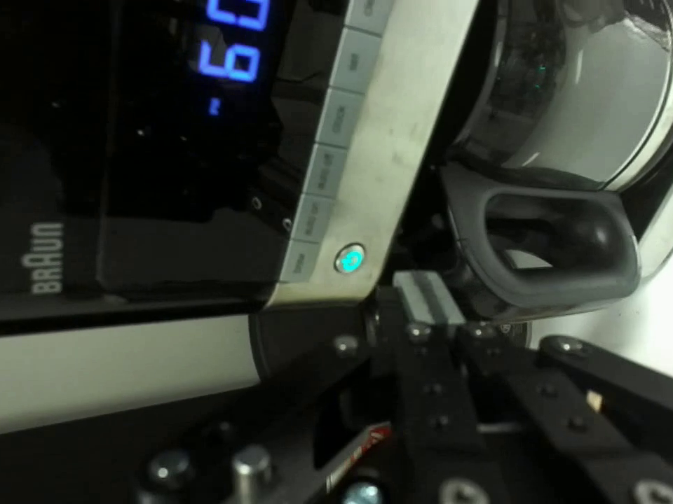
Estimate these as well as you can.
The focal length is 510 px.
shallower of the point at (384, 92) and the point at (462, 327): the point at (462, 327)
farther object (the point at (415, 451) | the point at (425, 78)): the point at (425, 78)
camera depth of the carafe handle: 24.1 cm
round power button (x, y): (349, 259)
